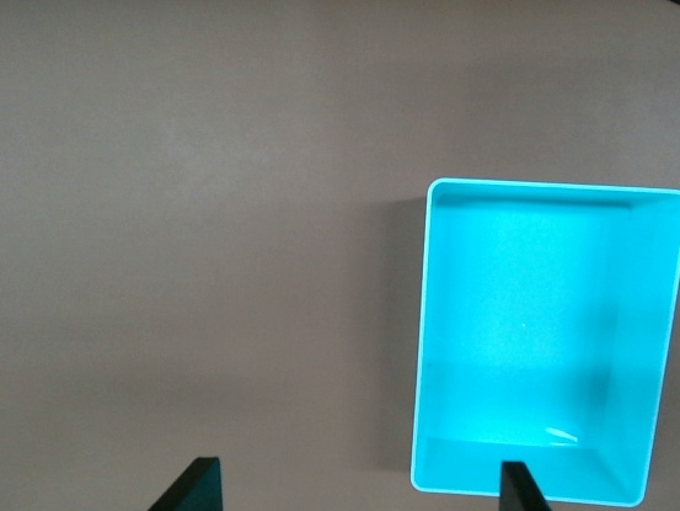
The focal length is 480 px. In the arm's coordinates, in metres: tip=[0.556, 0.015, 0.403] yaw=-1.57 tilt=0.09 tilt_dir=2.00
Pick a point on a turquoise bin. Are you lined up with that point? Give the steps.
Turquoise bin: pixel (550, 292)
Where the gripper would land: (410, 296)
Error right in the picture ≈ 0.161 m
Error up in the picture ≈ 0.004 m
Picture right, in the arm's axes = (cos(yaw), sin(yaw)) = (cos(-1.57), sin(-1.57)) = (0.001, -1.000)
Picture up, in the arm's axes = (-sin(yaw), cos(yaw)) = (1.000, 0.001)
Move = error right · picture right + error up · picture up = 0.161 · (0.001, -1.000) + 0.004 · (1.000, 0.001) = (0.004, -0.161) m
Goal = tip + move = (0.556, 0.015) + (0.004, -0.161) = (0.560, -0.146) m
Length of the move = √(0.004² + (-0.161)²) = 0.161 m
Lined up (within 0.02 m)? 0.161 ≥ 0.02, so no
